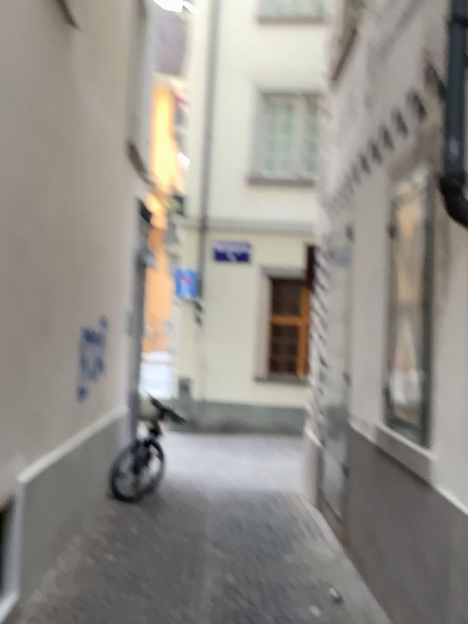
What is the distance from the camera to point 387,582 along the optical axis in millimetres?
4763

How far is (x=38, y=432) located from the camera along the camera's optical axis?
4.89 meters

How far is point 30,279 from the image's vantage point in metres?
4.59

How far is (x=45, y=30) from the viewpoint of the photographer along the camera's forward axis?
4809mm

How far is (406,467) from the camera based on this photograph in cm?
447

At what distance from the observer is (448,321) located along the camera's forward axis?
3.84 m

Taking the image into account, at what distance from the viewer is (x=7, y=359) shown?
4102 mm

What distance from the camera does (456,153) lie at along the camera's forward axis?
3508mm

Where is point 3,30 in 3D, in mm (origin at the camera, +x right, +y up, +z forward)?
(-1026, 1257, 3800)

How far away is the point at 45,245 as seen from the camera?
16.2ft
